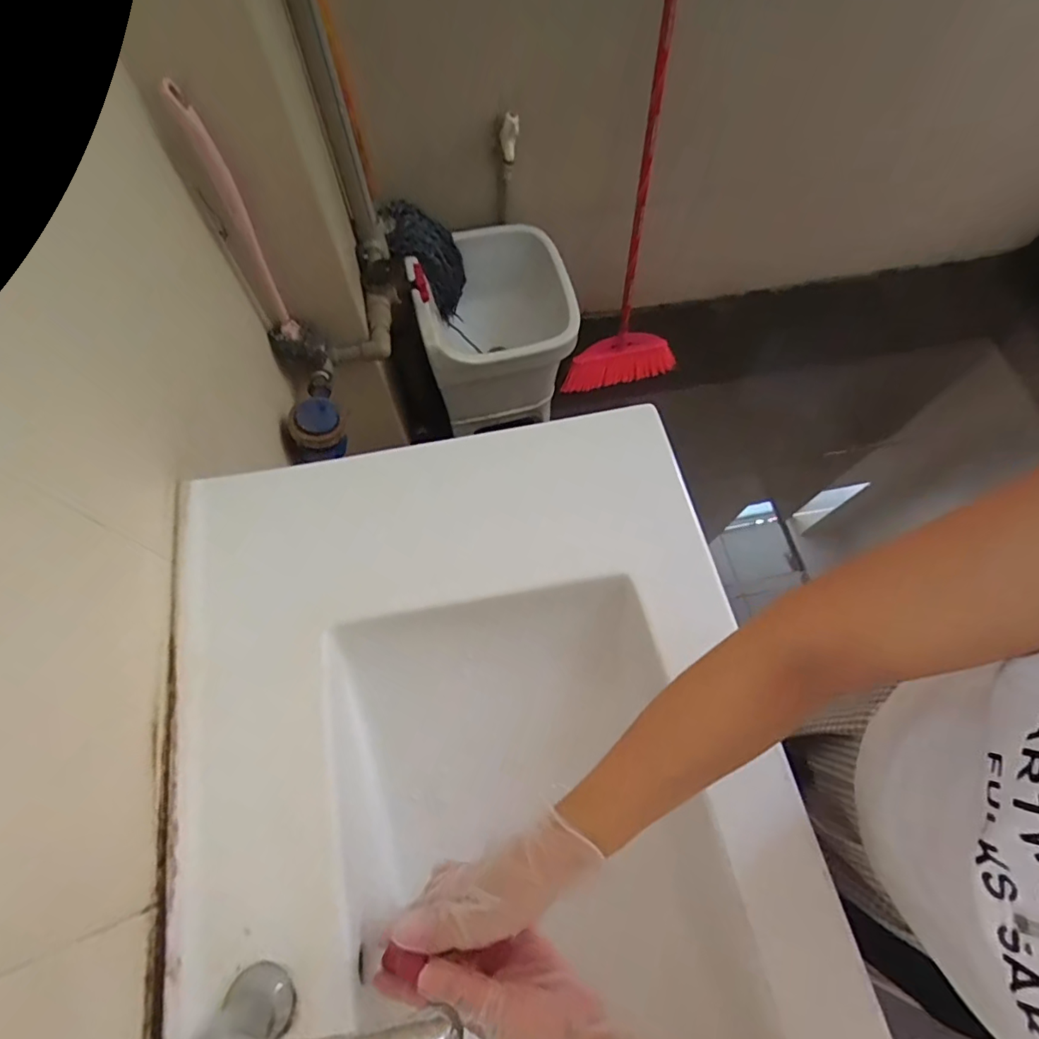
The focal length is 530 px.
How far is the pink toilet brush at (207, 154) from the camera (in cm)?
70.4
